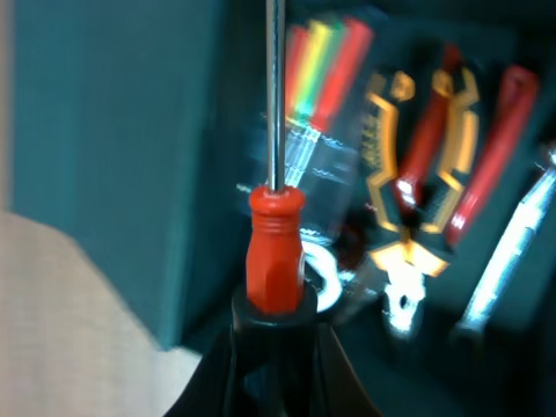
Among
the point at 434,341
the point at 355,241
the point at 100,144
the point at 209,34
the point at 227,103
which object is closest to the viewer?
the point at 209,34

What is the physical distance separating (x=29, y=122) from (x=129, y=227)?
0.568ft

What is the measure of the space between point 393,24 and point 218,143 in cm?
11.7

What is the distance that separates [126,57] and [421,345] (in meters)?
0.245

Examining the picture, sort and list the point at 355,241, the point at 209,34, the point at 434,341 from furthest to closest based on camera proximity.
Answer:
the point at 434,341 > the point at 355,241 > the point at 209,34

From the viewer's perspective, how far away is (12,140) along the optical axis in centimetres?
32.9

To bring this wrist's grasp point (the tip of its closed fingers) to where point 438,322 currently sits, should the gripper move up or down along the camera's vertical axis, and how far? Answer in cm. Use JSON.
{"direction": "down", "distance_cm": 3.5}

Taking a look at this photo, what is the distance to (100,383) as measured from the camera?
1.143ft

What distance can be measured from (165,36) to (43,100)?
18.5 centimetres

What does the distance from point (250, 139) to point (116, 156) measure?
0.092m

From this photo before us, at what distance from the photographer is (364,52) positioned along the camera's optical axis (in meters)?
0.183

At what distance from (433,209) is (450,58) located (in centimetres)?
7.8

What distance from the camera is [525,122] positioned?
0.630ft

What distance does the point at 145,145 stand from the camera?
0.673 feet

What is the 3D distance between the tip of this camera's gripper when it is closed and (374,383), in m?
0.124

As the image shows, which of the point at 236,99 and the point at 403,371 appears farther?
the point at 403,371

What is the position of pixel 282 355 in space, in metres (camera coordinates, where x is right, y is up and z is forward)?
(0.001, -0.028, 0.073)

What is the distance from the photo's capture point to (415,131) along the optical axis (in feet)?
0.678

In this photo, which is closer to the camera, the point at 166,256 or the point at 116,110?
the point at 166,256

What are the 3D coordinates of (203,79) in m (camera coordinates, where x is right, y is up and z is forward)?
(-0.033, 0.057, 0.164)

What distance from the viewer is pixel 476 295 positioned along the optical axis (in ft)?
0.704

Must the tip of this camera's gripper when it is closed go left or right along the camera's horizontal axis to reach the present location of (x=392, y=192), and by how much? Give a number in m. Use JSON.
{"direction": "right", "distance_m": 0.060}

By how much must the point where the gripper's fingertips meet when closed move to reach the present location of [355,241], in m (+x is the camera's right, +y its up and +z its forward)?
(0.043, 0.016, 0.110)

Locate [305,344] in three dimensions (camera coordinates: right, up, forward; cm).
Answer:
(0.5, -2.6, 7.2)

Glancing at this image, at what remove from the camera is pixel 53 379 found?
372mm

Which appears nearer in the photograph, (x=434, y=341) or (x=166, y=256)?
(x=166, y=256)

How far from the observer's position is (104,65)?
0.247 m
